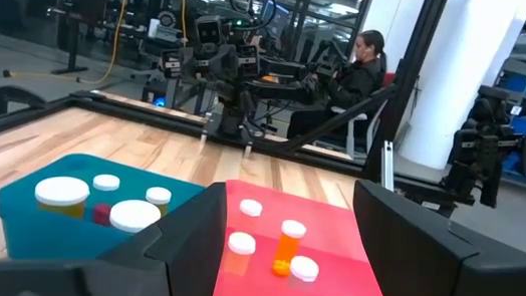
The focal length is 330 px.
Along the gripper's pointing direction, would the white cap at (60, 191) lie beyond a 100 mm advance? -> yes
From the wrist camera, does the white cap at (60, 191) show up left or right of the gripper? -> left
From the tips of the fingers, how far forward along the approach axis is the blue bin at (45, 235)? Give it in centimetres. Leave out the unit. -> 14.4
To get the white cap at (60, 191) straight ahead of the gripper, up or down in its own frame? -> down
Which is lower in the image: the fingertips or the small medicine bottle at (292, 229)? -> the small medicine bottle at (292, 229)
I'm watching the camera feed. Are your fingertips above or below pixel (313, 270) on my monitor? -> above
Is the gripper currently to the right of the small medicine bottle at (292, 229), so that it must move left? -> no
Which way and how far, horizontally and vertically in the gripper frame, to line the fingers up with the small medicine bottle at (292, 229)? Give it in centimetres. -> right by 2.8 / down by 17.2
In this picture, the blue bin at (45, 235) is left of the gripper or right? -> left
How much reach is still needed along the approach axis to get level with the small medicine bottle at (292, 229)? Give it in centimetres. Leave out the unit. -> 22.3
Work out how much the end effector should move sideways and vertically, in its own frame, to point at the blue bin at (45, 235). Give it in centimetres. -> left by 20.2 / down by 12.4
